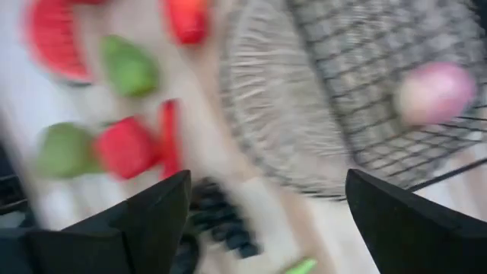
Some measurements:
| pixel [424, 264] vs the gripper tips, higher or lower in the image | lower |
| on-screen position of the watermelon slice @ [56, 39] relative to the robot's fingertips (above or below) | above |
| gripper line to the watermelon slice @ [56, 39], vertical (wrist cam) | up: 6.5 cm |
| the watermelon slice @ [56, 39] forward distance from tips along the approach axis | 31.0 cm |
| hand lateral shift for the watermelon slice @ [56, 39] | left: 30.3 cm |
